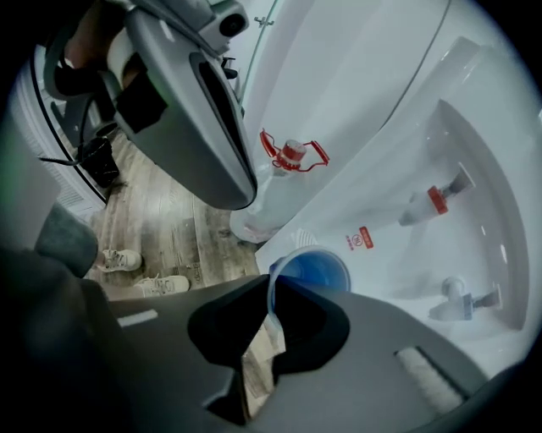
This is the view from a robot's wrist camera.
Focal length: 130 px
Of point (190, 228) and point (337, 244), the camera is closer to point (337, 244).
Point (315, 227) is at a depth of 24.8 cm.
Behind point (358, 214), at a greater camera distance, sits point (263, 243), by 49.2 cm.
